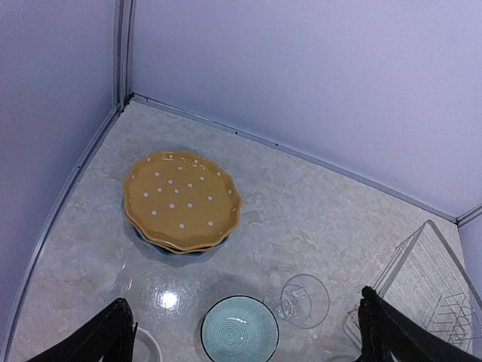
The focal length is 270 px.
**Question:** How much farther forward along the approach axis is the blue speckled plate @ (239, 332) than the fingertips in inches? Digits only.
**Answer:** 6.3

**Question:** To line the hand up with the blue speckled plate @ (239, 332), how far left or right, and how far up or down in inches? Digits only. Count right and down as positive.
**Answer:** [-0.1, +10.7]

